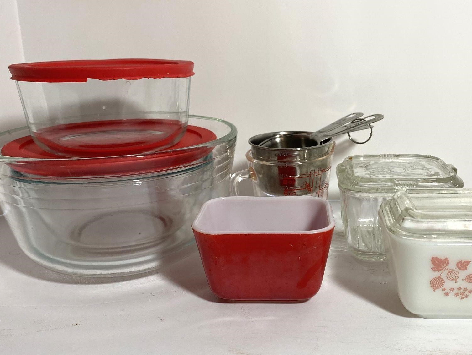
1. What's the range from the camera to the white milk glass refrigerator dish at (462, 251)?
35.9 cm
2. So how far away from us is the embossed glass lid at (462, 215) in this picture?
37.2 cm
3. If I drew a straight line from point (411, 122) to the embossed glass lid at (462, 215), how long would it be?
22.2 cm
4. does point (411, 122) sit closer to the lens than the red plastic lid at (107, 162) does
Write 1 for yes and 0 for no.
0
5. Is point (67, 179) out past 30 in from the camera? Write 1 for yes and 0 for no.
0
